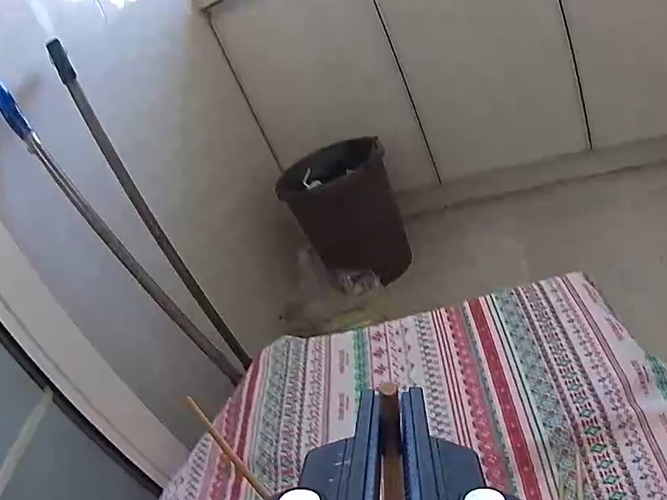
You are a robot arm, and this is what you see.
The horizontal direction the cloth at 531,376 must move in the image to reach the dark bin at 349,216 is left.
the dark bin at 349,216 is the destination; in depth from the camera, the cloth at 531,376 goes farther
Sliding the dark bin at 349,216 over to the cloth at 531,376 would move it in the image in this vertical direction: down.
